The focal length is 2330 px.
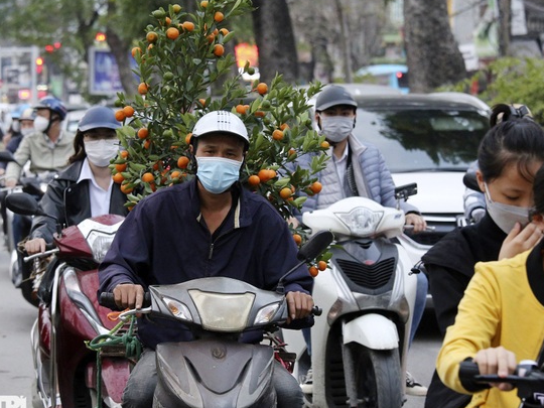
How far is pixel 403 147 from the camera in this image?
66.6ft

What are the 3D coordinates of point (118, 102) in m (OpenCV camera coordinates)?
(-0.70, -0.47, 10.66)

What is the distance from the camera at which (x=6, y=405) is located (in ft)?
47.2

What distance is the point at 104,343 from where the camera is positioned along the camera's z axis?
30.0 ft

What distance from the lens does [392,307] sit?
11932 mm

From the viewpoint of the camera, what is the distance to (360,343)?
11.5 m

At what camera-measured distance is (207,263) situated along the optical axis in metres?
8.91

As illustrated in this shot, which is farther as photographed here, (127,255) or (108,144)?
(108,144)

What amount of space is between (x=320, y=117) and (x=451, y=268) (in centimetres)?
743

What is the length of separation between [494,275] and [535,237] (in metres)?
0.49

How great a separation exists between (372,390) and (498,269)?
538 cm

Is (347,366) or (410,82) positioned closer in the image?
(347,366)

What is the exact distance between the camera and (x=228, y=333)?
25.8 feet

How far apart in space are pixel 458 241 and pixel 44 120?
14.6 metres

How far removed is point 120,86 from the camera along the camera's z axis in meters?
75.7

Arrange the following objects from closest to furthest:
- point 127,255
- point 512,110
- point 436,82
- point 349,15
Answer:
point 127,255, point 512,110, point 436,82, point 349,15

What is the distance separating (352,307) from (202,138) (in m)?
3.13

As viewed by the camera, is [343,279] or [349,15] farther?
[349,15]

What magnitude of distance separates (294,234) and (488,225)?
3574mm

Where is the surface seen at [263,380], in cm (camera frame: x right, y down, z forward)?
(-3, 59, 777)

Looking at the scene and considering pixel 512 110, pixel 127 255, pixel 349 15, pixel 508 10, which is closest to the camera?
pixel 127 255

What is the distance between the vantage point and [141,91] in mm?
10529

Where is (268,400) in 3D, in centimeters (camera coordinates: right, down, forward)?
(-1, 66, 778)
